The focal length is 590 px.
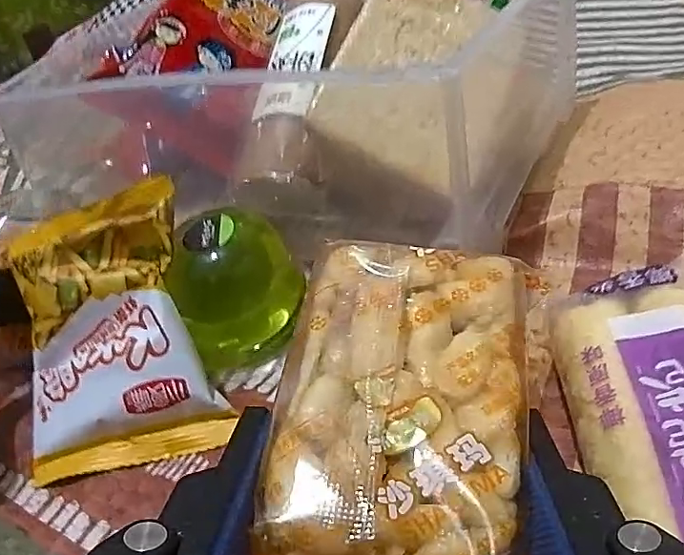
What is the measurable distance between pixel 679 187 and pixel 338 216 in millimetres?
119

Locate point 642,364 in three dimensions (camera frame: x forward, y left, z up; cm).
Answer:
(12.1, -6.8, -2.0)

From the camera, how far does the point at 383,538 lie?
0.09 metres

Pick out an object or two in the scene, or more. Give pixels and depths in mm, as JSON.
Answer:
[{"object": "purple-labelled pack", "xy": [672, 414], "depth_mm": 108}, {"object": "bin", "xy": [500, 99], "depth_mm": 163}, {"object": "green jelly cup", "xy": [233, 290], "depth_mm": 176}]

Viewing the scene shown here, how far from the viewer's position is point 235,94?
0.549ft

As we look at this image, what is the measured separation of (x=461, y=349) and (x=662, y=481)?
0.161ft

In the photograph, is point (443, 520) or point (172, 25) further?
point (172, 25)

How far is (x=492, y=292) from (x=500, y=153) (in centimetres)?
6.7

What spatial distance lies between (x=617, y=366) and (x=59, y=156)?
0.24 metres

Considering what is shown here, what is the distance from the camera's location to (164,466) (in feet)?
0.49

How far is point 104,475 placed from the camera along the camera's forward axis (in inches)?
5.94

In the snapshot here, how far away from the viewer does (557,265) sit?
18.4 cm

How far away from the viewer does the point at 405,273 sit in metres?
0.12

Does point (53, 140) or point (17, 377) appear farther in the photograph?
point (53, 140)

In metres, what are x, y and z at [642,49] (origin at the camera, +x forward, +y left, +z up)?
(0.340, -0.201, 0.156)

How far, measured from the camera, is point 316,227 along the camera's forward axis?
196mm

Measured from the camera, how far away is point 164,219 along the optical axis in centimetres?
17.2

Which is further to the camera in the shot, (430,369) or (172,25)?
(172,25)
